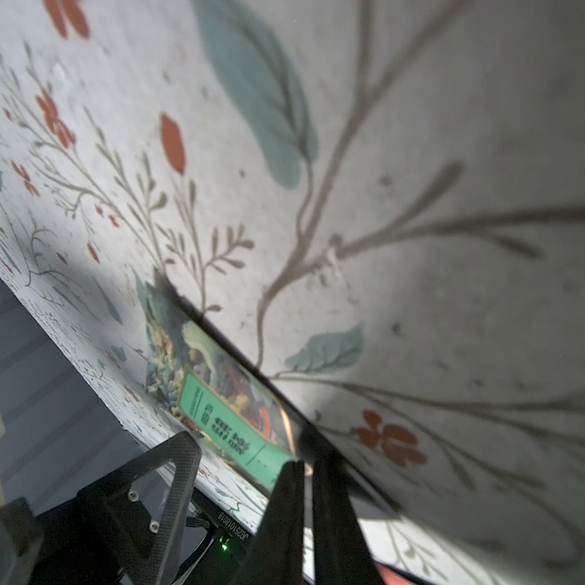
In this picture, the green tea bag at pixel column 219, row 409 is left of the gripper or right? left
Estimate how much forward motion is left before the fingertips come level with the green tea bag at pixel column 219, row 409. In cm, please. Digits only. 1.9
